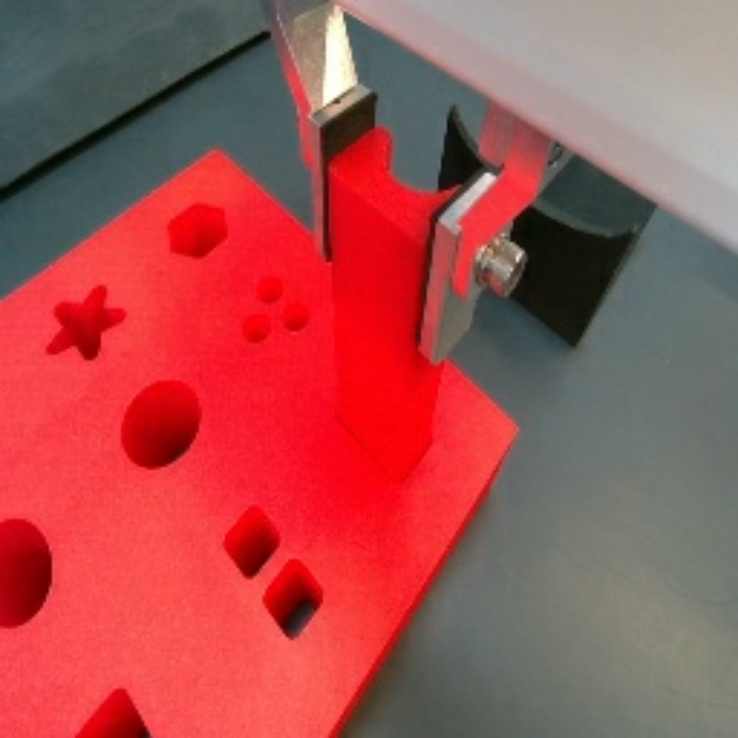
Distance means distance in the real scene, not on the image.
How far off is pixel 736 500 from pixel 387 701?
20.0 centimetres

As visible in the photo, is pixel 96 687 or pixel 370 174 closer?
pixel 370 174

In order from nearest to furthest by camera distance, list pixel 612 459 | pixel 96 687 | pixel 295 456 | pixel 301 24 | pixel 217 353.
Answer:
1. pixel 301 24
2. pixel 96 687
3. pixel 295 456
4. pixel 217 353
5. pixel 612 459

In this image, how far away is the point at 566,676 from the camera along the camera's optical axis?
0.654 ft

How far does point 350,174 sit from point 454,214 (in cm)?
3.2

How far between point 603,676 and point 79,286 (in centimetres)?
28.7

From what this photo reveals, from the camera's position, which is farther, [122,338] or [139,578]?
[122,338]

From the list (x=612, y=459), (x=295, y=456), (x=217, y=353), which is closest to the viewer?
(x=295, y=456)

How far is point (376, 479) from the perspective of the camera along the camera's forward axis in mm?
186

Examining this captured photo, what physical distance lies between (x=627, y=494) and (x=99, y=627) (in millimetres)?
247

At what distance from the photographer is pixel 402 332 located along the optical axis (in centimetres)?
13.2

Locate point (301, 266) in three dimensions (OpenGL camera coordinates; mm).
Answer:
(-31, 42, -237)

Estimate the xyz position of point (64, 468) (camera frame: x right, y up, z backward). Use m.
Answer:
(-0.123, -0.030, -0.186)

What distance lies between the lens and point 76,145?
0.360 m

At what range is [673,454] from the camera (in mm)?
248

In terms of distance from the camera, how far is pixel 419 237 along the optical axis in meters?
0.110

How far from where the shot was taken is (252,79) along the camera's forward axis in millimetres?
405

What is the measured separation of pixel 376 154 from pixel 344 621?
11.9 cm

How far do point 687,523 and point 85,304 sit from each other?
319 millimetres

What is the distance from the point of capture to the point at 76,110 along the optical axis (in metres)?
0.362

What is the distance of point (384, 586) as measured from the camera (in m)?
0.168

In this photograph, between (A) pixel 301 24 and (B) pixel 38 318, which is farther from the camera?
(B) pixel 38 318

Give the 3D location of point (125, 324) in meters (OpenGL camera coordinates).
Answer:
(-0.114, 0.018, -0.218)
